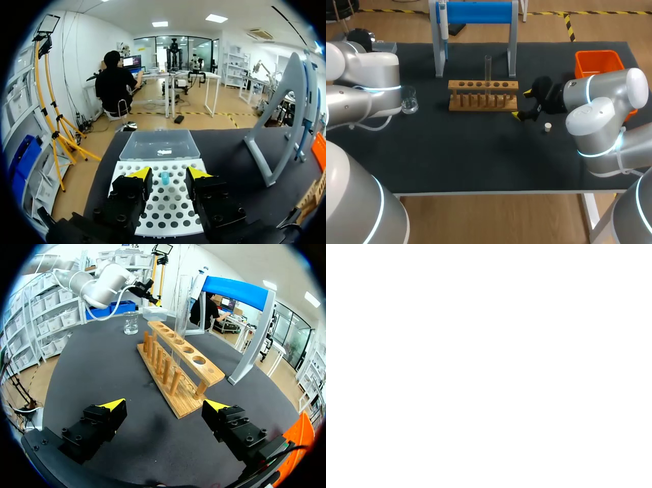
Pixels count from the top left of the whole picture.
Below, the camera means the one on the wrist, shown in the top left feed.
**If I'm looking through this camera, how far away is the white tip tray at (x=168, y=216)? Answer in m. A rough figure will do.**
about 0.09 meters

**Looking at this photo, is the spot at pixel (x=128, y=195) or the spot at pixel (x=240, y=153) farther from where the picture was taken?**
the spot at pixel (x=240, y=153)

**farther from camera: the spot at pixel (x=234, y=185) than the spot at pixel (x=130, y=101)? Return a boolean.**
false

**Please estimate how far the white tip tray at (x=168, y=216) lies from the spot at pixel (x=130, y=101). Answer in m. A rough figure will do.**
about 1.35 meters

**Between the spot at pixel (x=202, y=162) and the spot at pixel (x=82, y=156), which is at greater depth?**
the spot at pixel (x=82, y=156)

